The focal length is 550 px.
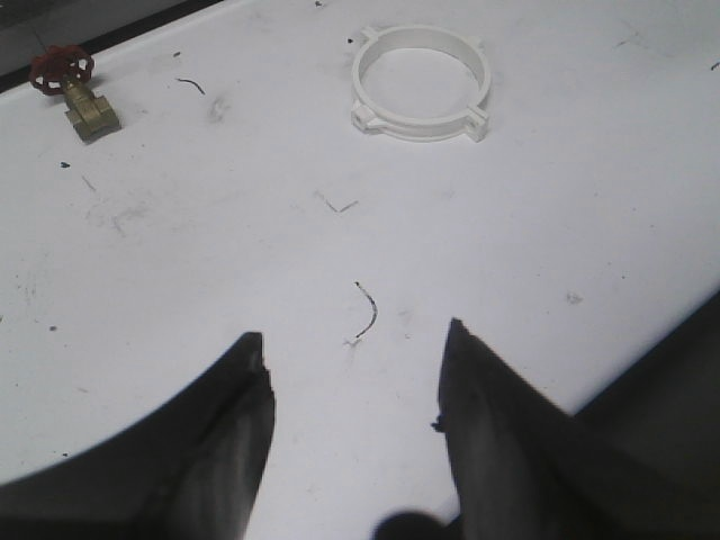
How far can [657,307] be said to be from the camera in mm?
375

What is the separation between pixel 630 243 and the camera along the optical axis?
40.2cm

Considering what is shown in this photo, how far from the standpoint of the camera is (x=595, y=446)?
0.08 metres

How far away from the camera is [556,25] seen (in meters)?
0.53

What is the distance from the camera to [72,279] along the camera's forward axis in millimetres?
392

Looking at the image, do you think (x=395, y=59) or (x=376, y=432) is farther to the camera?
(x=395, y=59)

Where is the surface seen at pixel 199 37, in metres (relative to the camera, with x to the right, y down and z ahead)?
(-0.153, -0.197, 0.526)

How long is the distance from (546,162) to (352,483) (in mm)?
283

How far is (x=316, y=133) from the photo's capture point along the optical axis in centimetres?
46.2

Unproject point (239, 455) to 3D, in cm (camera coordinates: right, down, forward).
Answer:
(-2.1, 3.5, 9.4)

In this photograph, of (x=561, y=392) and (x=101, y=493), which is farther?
(x=561, y=392)

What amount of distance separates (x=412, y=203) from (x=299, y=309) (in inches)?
4.76

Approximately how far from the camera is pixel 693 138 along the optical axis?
45.4 cm

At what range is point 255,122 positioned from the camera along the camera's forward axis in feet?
1.54

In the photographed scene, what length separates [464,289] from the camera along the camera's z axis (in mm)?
383

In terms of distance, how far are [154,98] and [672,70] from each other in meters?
0.46

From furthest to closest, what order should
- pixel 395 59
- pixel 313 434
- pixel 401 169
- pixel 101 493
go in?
1. pixel 395 59
2. pixel 401 169
3. pixel 313 434
4. pixel 101 493

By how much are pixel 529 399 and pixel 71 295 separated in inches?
14.69

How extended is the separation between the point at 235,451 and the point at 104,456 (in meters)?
0.03

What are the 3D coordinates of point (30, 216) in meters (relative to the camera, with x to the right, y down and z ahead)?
(-0.250, -0.022, 0.421)

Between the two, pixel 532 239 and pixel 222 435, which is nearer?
pixel 222 435

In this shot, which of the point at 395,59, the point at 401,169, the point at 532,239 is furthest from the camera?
the point at 395,59

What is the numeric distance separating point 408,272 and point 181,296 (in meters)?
0.16
